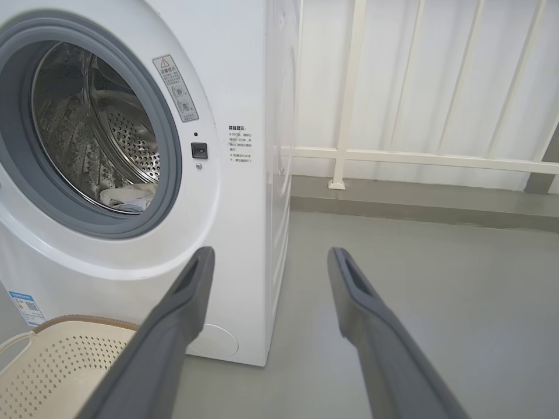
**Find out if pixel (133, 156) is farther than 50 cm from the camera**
yes

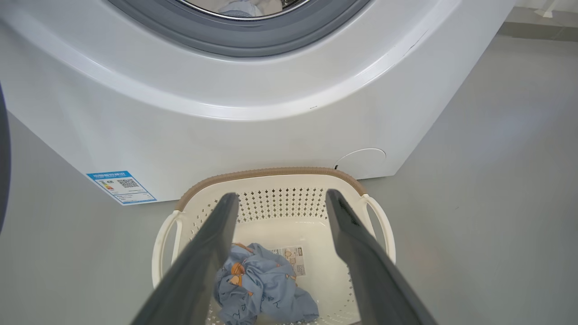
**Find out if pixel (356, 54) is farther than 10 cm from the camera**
yes

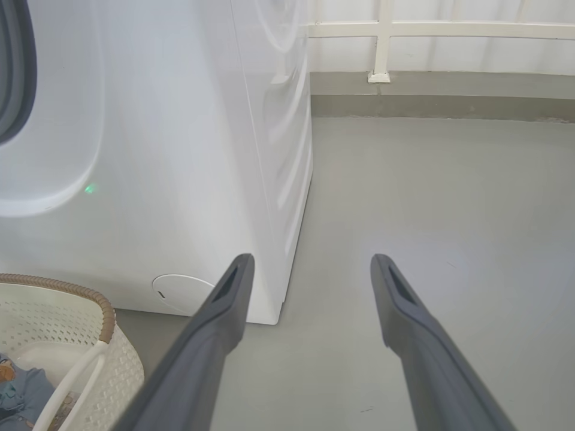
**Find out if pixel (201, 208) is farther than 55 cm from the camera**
no

